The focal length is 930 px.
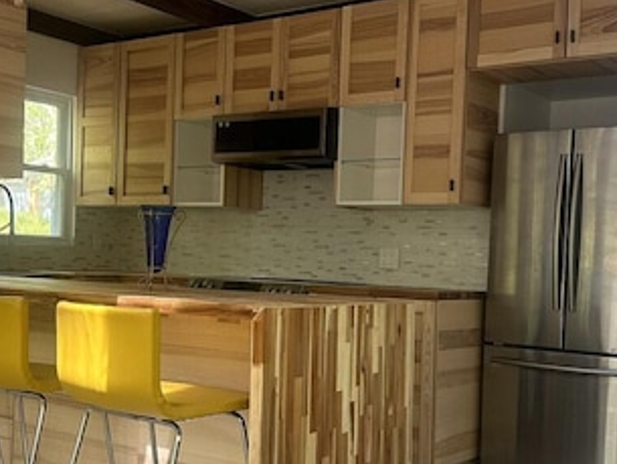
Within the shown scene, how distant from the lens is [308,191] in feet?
18.0

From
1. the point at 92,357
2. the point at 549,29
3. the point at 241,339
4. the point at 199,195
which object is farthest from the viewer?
the point at 199,195

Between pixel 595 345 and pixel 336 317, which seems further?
pixel 595 345

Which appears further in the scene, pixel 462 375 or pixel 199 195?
pixel 199 195

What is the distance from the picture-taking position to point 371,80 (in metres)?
4.71

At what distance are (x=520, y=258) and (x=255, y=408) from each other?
240 centimetres

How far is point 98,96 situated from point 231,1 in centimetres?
110

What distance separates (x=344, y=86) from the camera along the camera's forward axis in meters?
4.78

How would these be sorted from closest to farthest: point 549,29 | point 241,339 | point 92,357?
point 92,357, point 241,339, point 549,29

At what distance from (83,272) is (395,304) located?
3.14m

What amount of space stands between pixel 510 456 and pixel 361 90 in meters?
1.94

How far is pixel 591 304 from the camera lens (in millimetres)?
4301

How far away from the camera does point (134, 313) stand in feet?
7.48

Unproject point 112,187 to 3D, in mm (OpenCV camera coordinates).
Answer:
(-1196, -270, 5585)

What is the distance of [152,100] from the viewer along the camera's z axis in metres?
5.45

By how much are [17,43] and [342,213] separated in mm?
2113

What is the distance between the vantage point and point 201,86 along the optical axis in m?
5.25

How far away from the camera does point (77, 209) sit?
5.84m

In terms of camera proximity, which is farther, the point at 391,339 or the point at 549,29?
the point at 549,29

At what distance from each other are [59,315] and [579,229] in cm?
269

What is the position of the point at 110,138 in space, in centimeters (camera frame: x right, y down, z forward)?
(-121, -57, 561)

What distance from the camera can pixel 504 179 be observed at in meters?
4.58

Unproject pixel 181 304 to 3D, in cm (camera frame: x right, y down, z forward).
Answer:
(-35, 20, 254)
